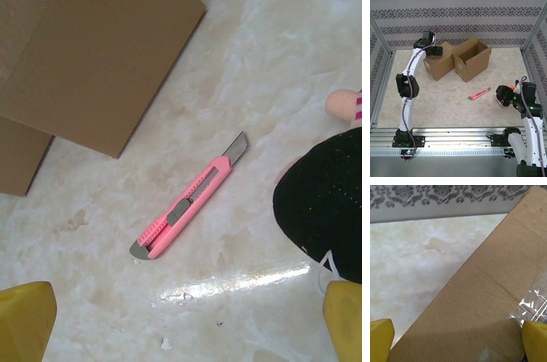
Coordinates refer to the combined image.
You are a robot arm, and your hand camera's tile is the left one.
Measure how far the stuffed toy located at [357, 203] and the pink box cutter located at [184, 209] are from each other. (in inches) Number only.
7.3
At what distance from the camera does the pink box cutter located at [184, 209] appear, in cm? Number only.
32.3
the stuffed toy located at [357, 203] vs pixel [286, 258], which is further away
pixel [286, 258]
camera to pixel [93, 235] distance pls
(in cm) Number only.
41.2
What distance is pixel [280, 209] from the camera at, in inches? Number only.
8.3
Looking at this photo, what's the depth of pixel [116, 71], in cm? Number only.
34.3
